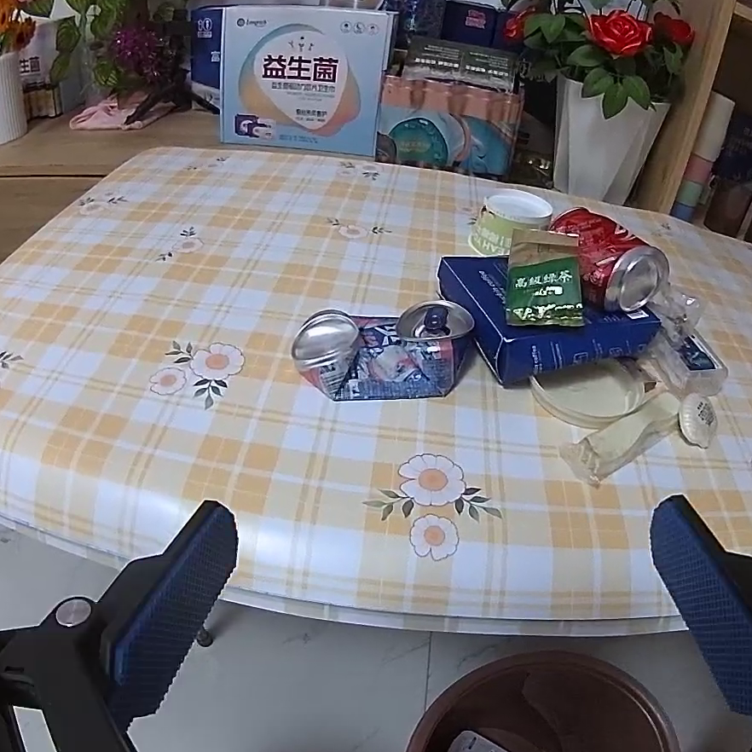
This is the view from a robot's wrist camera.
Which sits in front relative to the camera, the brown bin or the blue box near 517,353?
the blue box
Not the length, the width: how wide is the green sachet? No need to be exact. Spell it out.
five centimetres
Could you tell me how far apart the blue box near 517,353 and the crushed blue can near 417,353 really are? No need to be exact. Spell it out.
seven centimetres
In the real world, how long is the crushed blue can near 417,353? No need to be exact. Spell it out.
thirteen centimetres
